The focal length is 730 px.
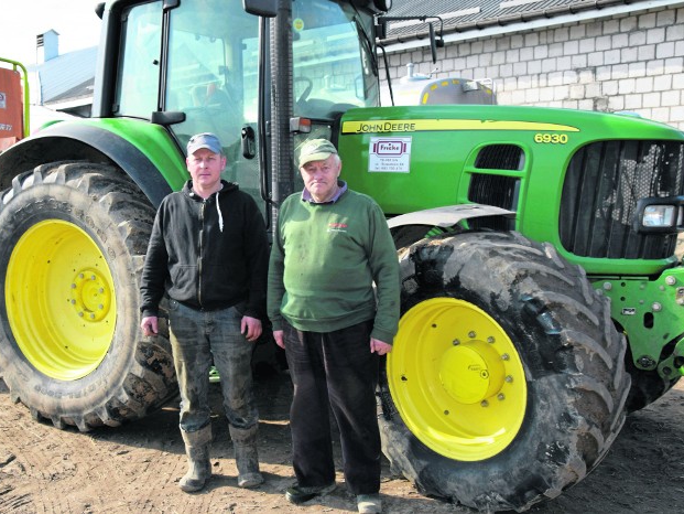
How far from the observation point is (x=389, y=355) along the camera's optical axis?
3.57 metres

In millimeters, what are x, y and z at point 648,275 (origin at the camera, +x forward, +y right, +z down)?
(3686, 1551, 92)

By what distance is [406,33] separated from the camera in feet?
42.6

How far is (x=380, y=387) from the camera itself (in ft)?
11.7

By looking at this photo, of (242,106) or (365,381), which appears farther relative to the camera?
(242,106)

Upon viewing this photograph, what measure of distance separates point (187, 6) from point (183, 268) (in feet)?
5.52

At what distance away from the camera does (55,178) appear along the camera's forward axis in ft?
14.1

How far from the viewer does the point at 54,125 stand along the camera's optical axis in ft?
15.5

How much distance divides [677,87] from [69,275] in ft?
30.5

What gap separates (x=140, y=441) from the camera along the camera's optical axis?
4240 millimetres

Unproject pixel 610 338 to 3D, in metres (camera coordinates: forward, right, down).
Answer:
(3.08, 1.14, 0.34)

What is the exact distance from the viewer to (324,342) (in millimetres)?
3332

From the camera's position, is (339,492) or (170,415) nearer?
(339,492)

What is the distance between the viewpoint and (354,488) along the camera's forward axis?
336 centimetres

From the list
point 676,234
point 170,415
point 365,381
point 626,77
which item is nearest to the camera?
point 365,381

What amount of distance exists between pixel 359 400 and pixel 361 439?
0.60ft

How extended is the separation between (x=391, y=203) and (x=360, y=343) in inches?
41.6

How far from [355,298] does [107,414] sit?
1.76 m

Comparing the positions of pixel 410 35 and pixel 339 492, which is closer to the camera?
pixel 339 492

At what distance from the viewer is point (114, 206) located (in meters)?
4.07

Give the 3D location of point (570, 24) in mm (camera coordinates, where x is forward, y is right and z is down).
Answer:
(11480, 3599, -3660)

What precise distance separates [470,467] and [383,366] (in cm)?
63

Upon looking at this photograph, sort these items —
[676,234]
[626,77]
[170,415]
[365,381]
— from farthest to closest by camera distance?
[626,77], [170,415], [676,234], [365,381]
